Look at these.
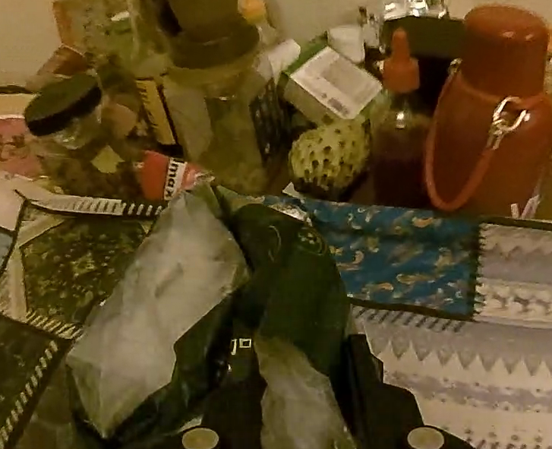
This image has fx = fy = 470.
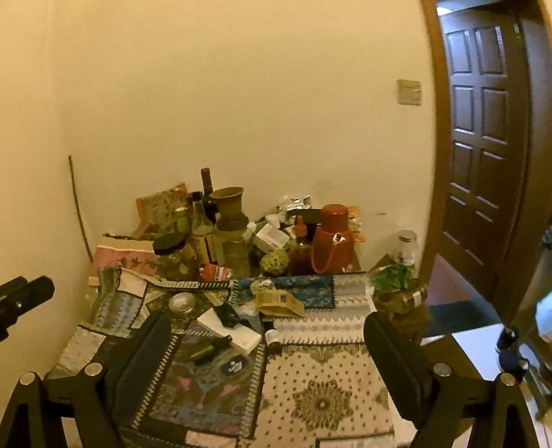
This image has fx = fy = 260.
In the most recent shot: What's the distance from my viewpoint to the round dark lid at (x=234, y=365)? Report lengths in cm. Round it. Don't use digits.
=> forty-three centimetres
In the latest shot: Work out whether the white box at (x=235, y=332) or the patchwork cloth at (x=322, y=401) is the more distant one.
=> the white box
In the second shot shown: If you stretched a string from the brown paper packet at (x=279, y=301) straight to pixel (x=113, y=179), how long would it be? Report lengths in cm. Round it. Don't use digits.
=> eighty-five centimetres
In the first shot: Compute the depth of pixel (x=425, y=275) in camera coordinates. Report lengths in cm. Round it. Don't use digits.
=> thirty-seven centimetres
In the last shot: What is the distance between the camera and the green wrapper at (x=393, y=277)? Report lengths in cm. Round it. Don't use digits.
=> seventy-nine centimetres
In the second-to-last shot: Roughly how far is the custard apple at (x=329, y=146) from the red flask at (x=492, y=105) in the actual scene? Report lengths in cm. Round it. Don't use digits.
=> seventeen centimetres
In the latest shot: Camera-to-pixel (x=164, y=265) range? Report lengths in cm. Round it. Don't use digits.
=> sixty-four centimetres
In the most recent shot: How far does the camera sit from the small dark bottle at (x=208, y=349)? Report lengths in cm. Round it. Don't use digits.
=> forty-five centimetres
